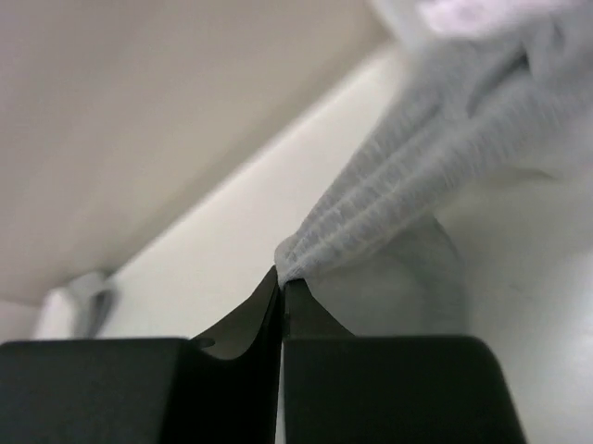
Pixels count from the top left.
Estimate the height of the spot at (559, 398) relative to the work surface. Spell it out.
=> zero centimetres
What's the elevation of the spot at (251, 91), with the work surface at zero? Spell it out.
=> nine centimetres
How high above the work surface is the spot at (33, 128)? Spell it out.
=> twenty-six centimetres
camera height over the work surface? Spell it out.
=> thirty-two centimetres
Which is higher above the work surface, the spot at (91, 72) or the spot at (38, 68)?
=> the spot at (38, 68)
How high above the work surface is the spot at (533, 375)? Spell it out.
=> zero centimetres
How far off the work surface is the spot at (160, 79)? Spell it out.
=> eighteen centimetres
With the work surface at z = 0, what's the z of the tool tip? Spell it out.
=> twenty-one centimetres
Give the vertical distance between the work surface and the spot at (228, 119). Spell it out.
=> eight centimetres
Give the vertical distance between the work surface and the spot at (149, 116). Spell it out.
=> sixteen centimetres
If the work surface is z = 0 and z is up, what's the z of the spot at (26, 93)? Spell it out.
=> twenty-nine centimetres
